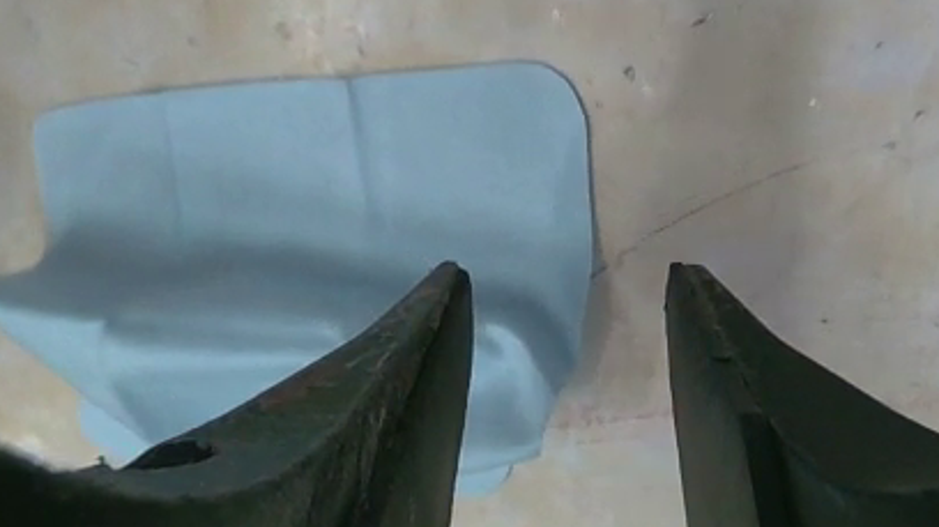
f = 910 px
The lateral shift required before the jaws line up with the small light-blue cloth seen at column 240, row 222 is 0.08 m left.
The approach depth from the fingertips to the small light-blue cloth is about 0.04 m.
